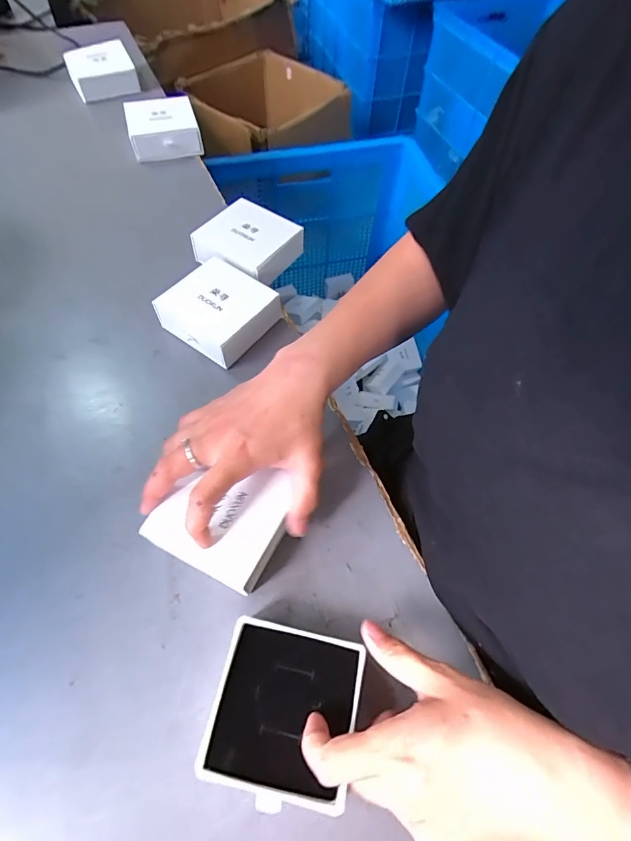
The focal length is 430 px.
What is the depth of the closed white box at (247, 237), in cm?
49.4
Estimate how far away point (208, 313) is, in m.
0.427
